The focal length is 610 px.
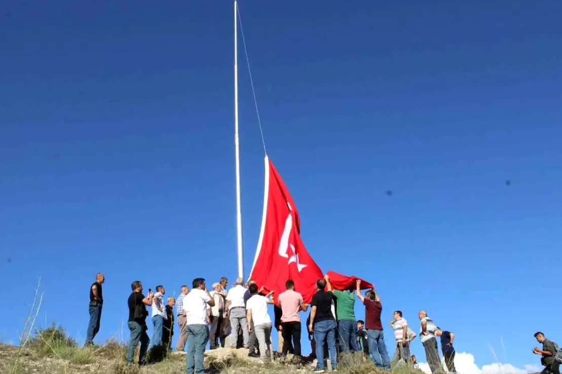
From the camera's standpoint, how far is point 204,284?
12.7 meters

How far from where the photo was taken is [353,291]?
14704 millimetres

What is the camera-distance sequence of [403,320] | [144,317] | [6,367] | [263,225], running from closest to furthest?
[6,367]
[144,317]
[403,320]
[263,225]

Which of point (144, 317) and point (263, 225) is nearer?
point (144, 317)

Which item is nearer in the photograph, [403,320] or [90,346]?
[90,346]

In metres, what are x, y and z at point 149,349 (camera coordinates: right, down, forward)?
(-2.80, 3.45, 13.01)

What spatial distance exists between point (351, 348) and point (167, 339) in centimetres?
430

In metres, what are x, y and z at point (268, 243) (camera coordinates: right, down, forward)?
(-0.39, 1.72, 18.62)

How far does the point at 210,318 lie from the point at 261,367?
10.1ft

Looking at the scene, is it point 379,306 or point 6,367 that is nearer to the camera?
point 6,367

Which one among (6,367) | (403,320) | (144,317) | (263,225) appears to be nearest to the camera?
(6,367)

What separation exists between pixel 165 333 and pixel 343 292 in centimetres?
433

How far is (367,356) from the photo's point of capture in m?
14.3

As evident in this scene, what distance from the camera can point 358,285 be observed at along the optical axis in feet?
50.1

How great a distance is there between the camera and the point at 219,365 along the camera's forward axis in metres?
12.6

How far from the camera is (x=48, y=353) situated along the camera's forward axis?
12.7 m

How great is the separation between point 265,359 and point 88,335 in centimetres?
410

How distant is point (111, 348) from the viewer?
1322cm

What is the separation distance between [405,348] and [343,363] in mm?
3481

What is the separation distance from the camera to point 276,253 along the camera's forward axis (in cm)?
1851

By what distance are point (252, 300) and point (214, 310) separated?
1.98 meters

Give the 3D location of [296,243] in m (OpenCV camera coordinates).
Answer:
(0.49, 1.78, 19.05)

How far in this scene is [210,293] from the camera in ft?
49.7
